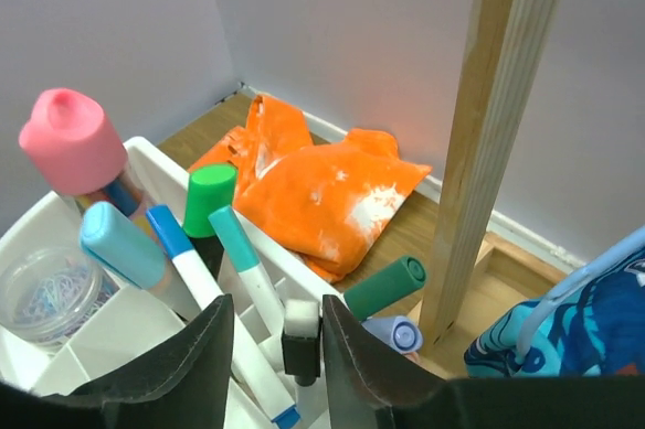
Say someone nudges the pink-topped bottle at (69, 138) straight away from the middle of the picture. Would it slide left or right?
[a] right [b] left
b
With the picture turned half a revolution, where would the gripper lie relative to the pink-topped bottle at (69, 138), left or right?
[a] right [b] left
b
